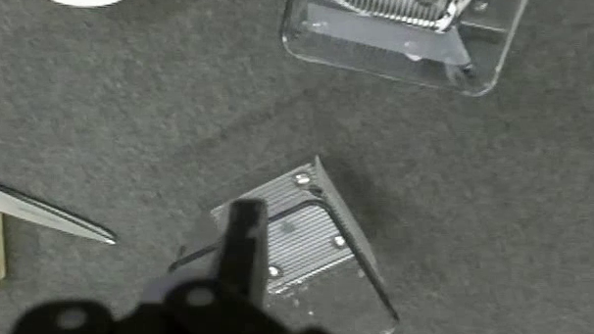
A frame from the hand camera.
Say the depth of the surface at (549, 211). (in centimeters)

46.9 centimeters

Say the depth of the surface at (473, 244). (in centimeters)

48.2 centimeters

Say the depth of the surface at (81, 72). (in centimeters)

43.1 centimeters

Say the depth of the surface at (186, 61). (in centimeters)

42.7 centimeters

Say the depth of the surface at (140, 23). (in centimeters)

41.7 centimeters

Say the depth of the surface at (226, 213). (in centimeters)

46.8 centimeters

